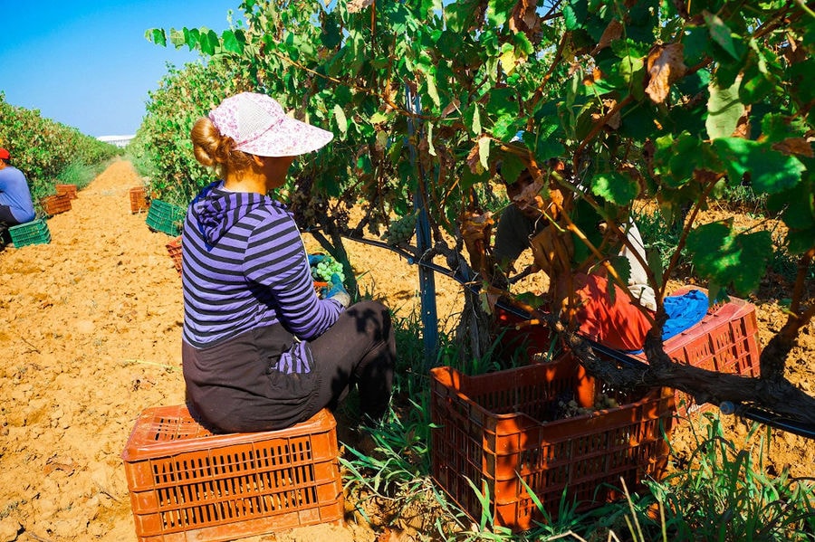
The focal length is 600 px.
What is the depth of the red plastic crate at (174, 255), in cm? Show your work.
Edge pixels: (178, 236), (179, 274)
Actual span ≈ 36.9 cm
Span in pixels = √((179 - 178)² + (274 - 236)²) = 38 px
Depth = focal length × actual span / span in pixels = 600 × 36.9 / 38 = 582.6 cm
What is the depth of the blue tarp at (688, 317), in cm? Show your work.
Edge pixels: (705, 293), (663, 341)
Actual span ≈ 28.1 cm
Span in pixels = √((705 - 663)² + (341 - 293)²) = 64 px
Depth = focal length × actual span / span in pixels = 600 × 28.1 / 64 = 263.4 cm
